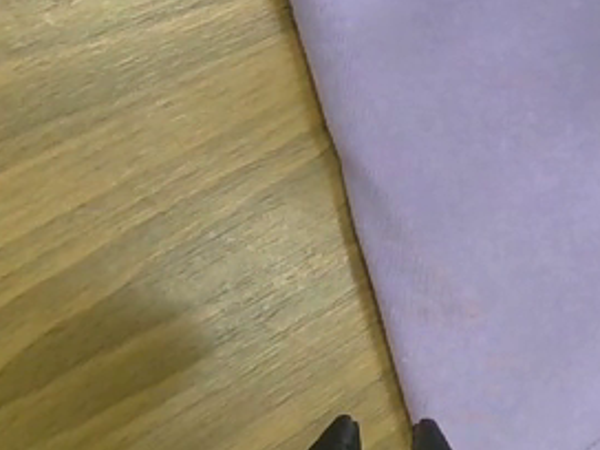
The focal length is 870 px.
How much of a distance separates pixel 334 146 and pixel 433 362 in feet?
0.192

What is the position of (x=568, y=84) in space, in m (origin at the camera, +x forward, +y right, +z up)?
(0.222, 0.069, 0.036)

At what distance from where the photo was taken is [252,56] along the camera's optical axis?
7.47 inches

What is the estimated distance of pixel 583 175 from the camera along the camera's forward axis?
227 mm

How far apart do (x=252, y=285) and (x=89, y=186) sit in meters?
0.040

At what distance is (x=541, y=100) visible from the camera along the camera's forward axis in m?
0.219

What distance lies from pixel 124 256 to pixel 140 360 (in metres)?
0.022

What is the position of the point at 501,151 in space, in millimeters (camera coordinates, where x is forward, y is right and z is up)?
(215, 51, 18)

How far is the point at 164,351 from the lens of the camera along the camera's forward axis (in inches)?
7.31

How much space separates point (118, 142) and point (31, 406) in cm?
5.5

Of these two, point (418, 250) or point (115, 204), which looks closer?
point (115, 204)

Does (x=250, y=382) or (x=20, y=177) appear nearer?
(x=20, y=177)

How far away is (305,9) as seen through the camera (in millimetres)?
190

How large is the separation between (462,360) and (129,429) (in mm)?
83

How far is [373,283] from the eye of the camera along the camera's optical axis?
0.670 feet

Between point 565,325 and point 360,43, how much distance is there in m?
0.095

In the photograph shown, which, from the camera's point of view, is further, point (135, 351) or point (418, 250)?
point (418, 250)

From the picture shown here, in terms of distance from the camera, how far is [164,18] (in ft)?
0.595

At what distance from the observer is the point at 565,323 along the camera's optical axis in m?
0.228

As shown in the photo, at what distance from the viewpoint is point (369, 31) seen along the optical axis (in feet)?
0.646

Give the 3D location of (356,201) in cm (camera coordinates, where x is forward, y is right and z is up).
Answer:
(19.9, 1.3, 0.5)
